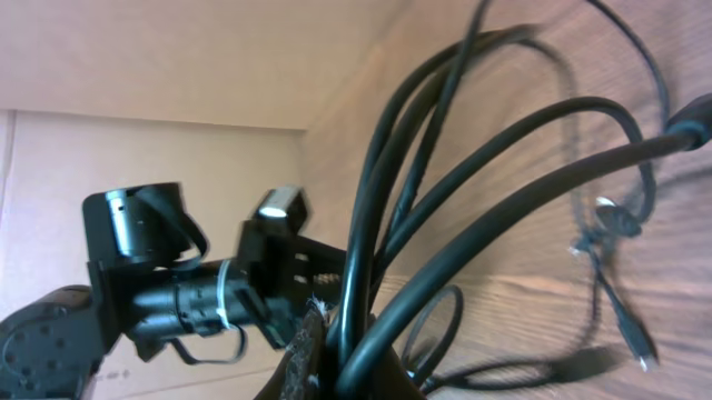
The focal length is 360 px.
Operator: What's the depth to the point at [551, 328]?
Robot: Around 0.30 m.
Operator: the point at [213, 115] or the point at [21, 40] nearer to camera
Robot: The point at [21, 40].
Operator: Does the point at [209, 87] or the point at [356, 267] sit farther from the camera?
Robot: The point at [209, 87].
Operator: From the camera's point of view, is the point at [603, 59] more than 0.6 m away?
Robot: No.
Operator: i need the depth for the point at [672, 101]
Robot: Around 0.22 m.
